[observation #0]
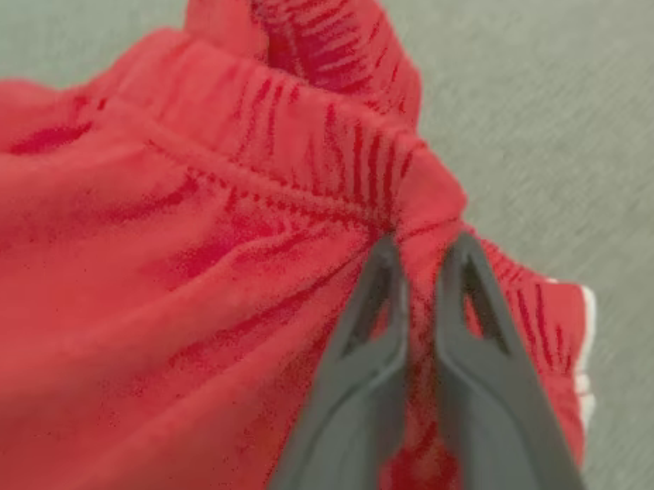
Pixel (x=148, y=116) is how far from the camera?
161 millimetres
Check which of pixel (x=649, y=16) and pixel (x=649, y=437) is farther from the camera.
pixel (x=649, y=16)
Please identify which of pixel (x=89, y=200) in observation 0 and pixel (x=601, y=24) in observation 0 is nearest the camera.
pixel (x=89, y=200) in observation 0
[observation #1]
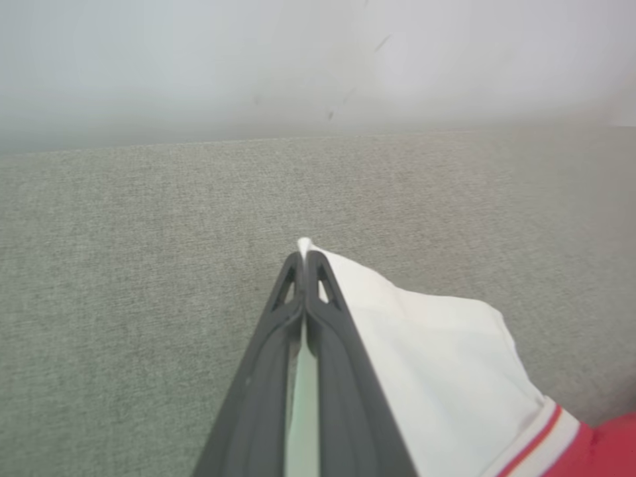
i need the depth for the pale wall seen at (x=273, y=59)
302 millimetres
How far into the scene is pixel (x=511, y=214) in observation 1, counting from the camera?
236 millimetres
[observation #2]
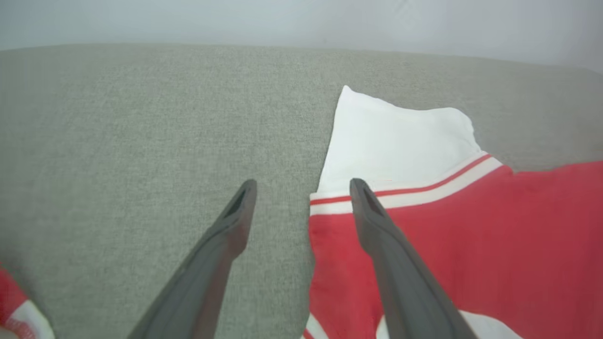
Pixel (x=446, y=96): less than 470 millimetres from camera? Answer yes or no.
yes
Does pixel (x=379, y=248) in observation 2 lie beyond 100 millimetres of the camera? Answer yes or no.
no
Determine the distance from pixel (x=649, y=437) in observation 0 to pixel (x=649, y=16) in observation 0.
169 millimetres
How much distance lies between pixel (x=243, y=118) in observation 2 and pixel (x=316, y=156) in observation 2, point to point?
69 millimetres
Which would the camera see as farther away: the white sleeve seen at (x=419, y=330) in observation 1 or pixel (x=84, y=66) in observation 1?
pixel (x=84, y=66) in observation 1
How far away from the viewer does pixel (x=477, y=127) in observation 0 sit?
203 millimetres
